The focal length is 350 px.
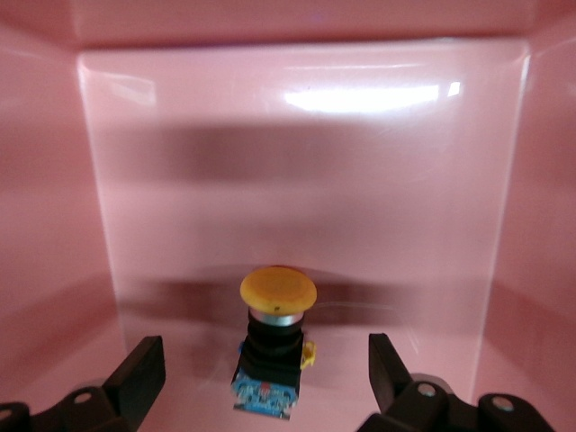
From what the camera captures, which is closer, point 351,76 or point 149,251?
point 351,76

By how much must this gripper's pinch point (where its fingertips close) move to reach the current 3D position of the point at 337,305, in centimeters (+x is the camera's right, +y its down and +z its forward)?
(3.8, -0.9, 3.7)

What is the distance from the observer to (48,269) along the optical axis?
0.545 feet

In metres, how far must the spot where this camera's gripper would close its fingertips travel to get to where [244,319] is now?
0.048

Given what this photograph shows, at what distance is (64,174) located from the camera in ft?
0.561

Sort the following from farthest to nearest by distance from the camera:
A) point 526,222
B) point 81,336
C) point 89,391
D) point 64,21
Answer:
point 81,336 → point 526,222 → point 64,21 → point 89,391

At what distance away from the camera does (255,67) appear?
168mm

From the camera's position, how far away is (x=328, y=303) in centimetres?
20.1

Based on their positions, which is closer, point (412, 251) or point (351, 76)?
point (351, 76)

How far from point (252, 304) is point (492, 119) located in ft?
0.484

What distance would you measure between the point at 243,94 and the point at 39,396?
17.6 centimetres

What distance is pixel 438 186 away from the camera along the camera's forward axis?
177 millimetres

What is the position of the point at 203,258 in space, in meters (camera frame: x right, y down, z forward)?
(-0.049, 0.024, 0.199)

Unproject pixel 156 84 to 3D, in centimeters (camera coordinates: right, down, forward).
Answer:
(-6.7, -6.7, 17.4)

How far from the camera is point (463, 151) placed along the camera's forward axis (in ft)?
0.561

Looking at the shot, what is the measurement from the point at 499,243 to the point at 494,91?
75 millimetres

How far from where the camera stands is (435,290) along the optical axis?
0.634ft

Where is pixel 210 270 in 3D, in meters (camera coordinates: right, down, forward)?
(-0.046, 0.031, 0.201)

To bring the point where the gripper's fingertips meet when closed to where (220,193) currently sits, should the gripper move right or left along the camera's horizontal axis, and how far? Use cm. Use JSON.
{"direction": "left", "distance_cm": 2.6}

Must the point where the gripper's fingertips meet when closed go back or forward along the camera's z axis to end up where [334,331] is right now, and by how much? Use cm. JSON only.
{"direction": "forward", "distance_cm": 4.2}

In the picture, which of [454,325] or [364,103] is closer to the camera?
[364,103]

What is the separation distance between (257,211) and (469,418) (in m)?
0.129

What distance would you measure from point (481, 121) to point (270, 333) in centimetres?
14.7

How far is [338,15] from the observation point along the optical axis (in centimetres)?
13.2

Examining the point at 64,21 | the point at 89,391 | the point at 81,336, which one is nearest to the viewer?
the point at 89,391

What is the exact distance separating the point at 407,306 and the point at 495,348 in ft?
0.157

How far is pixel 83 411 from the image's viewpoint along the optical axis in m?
0.099
